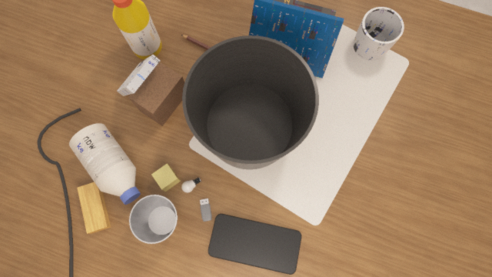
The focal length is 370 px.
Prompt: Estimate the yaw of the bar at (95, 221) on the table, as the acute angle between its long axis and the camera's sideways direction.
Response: About 72°.

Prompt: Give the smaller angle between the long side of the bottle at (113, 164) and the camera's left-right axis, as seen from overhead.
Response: About 51°.

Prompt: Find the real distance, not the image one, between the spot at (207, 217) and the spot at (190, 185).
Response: About 6 cm.

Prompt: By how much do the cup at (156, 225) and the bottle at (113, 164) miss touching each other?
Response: About 2 cm.

